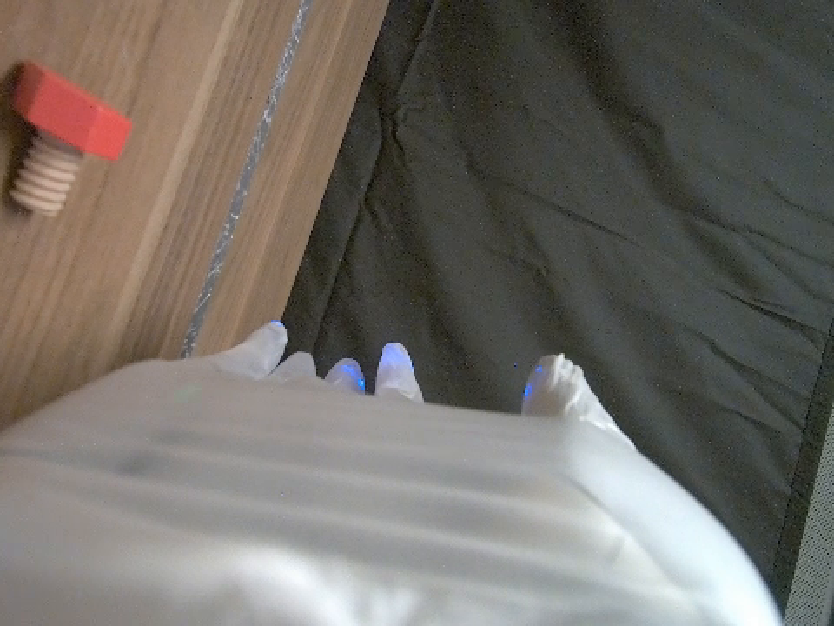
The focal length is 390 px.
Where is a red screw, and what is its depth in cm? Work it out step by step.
Pixel: (80, 127)
Opposite edges: (14, 201), (82, 92)
Size in the image = sqrt((82 - 14)**2 + (201 - 92)**2) = 128 px
True size ~ 3.5 cm
Depth = focal length * true size / size in the image = 390 * 3.5 / 128 = 10.7 cm
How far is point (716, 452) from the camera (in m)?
0.56
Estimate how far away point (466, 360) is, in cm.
53.3
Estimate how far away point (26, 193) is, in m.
0.11
